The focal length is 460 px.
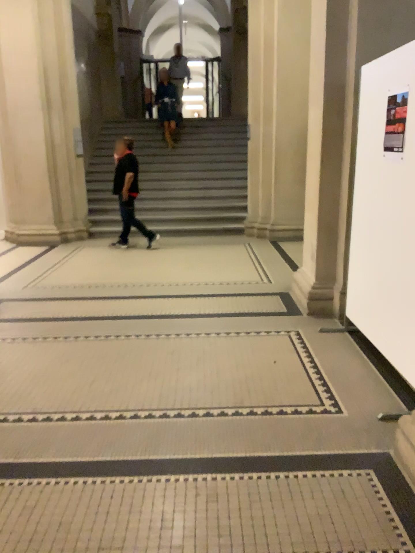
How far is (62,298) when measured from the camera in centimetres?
455

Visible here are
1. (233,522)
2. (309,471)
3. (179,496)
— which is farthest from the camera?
(309,471)

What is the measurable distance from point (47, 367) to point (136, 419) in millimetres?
969

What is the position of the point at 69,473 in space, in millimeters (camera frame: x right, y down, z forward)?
(-626, 923, 2102)

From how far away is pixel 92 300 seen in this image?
4496 mm

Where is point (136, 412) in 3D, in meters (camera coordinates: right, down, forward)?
(-0.39, 0.79, 2.56)

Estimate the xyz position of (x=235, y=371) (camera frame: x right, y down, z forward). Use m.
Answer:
(0.19, 0.67, 3.04)

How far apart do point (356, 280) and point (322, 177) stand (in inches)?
41.1

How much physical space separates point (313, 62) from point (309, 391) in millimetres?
2585

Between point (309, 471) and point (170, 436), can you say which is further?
point (170, 436)

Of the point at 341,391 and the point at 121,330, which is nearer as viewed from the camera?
the point at 341,391

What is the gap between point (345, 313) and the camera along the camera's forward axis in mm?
3711

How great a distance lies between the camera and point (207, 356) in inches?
129

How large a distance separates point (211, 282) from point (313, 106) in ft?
6.71

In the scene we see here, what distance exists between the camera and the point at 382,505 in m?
1.85

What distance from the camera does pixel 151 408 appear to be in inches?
102

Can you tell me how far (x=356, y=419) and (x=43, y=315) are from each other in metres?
2.83

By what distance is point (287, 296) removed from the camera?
452cm

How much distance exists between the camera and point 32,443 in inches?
90.9

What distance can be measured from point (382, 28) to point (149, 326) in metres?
2.91

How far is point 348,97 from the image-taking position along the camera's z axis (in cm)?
351

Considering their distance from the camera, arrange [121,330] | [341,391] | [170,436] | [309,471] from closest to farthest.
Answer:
1. [309,471]
2. [170,436]
3. [341,391]
4. [121,330]

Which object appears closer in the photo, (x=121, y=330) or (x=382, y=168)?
(x=382, y=168)
